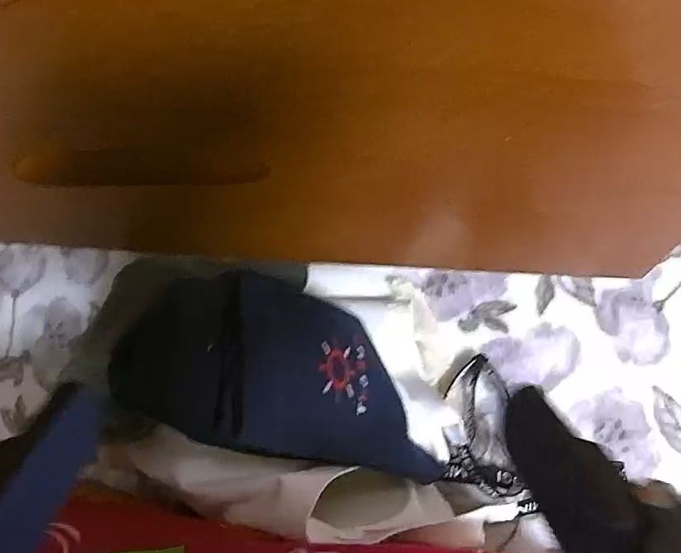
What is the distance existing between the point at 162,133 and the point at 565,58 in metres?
0.104

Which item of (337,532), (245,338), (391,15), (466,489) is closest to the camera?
(391,15)

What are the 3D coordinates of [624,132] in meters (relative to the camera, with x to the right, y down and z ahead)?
(0.069, -0.033, 0.105)

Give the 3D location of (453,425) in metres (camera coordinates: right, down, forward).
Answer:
(0.059, 0.078, 0.251)

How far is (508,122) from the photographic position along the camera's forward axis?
0.360 feet

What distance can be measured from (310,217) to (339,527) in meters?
0.130

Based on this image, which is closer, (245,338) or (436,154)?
(436,154)

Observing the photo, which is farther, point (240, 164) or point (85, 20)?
point (240, 164)

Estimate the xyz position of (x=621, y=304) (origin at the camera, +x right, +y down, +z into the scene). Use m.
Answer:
(0.186, 0.022, 0.299)

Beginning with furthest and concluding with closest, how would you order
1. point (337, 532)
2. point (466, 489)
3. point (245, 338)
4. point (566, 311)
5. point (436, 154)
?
point (566, 311)
point (466, 489)
point (245, 338)
point (337, 532)
point (436, 154)

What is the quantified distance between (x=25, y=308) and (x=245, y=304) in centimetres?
23.7

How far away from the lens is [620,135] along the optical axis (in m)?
0.107

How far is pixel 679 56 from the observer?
79mm

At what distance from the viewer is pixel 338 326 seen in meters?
0.247

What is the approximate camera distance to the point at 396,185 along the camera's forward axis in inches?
5.63

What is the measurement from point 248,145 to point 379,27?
0.181 feet

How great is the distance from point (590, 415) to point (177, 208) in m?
0.262

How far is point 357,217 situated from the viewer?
16.4 cm

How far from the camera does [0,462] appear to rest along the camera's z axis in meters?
0.066

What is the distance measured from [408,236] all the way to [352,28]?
9.2 cm

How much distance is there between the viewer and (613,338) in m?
0.292

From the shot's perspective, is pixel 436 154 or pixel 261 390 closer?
pixel 436 154

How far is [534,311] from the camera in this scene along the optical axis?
308 millimetres
